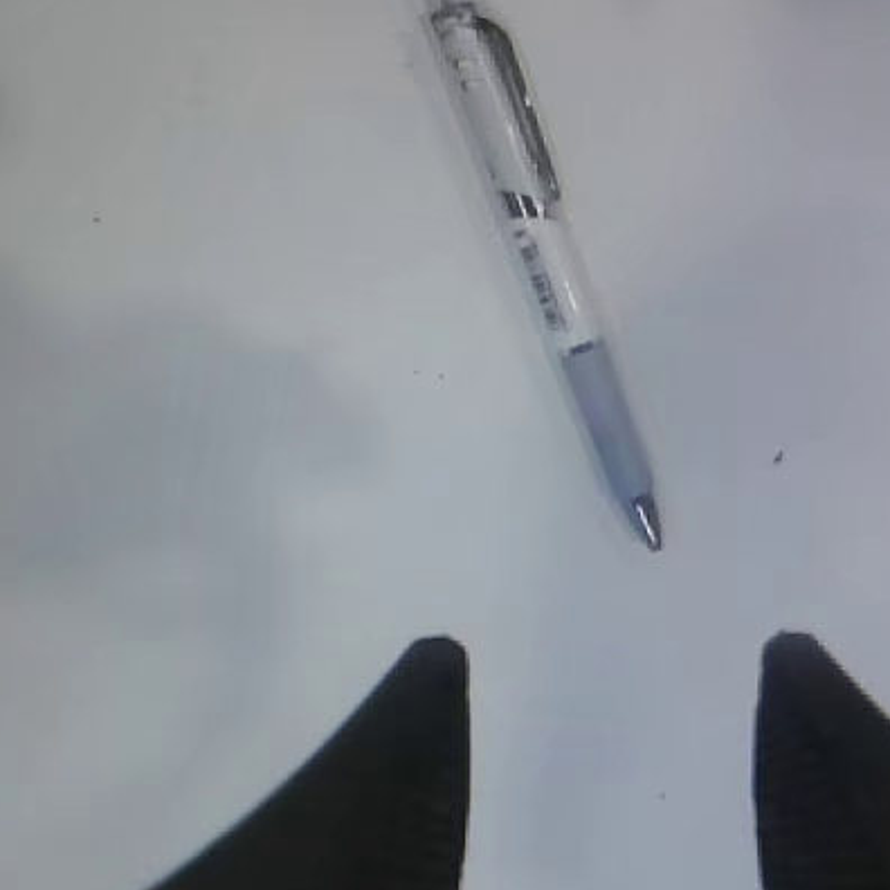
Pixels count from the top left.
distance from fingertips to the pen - 7.0 inches
